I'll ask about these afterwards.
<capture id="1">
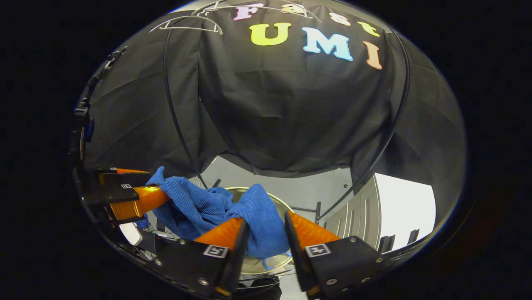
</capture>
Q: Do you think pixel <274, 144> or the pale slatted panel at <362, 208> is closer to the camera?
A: pale slatted panel at <362, 208>
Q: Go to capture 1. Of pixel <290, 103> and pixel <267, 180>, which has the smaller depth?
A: pixel <290, 103>
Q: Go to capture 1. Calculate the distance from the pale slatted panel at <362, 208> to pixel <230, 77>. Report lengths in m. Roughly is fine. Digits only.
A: 1.10
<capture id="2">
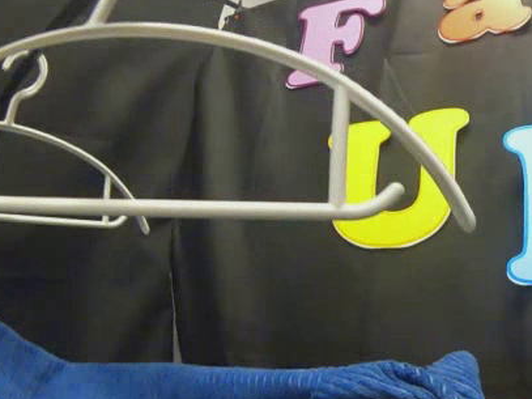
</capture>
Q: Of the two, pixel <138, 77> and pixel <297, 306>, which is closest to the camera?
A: pixel <297, 306>
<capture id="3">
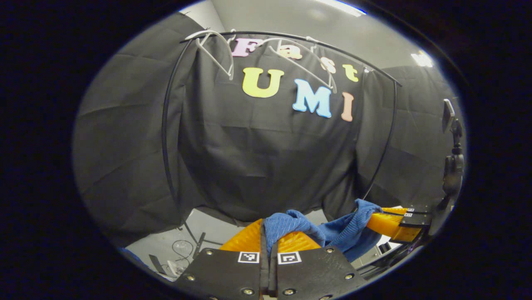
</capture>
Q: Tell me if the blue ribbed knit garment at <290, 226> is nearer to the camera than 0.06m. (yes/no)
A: No
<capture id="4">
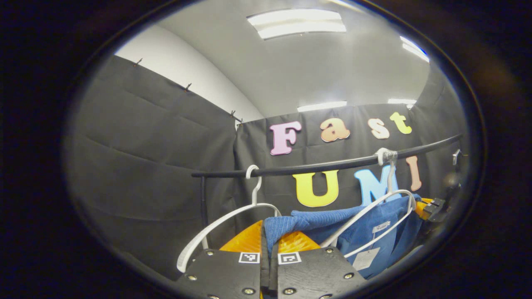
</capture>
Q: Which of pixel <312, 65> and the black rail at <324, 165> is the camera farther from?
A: pixel <312, 65>
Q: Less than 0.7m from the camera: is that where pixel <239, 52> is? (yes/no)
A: No
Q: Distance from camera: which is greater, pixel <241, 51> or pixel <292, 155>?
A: pixel <241, 51>
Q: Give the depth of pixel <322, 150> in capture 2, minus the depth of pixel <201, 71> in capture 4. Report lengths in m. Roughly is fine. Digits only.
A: -0.46
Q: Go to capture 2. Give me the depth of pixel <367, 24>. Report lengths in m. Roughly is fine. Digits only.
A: 0.99
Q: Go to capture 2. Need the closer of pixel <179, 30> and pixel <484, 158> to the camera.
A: pixel <179, 30>
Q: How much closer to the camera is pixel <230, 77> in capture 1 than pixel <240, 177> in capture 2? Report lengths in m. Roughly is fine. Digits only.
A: 0.37
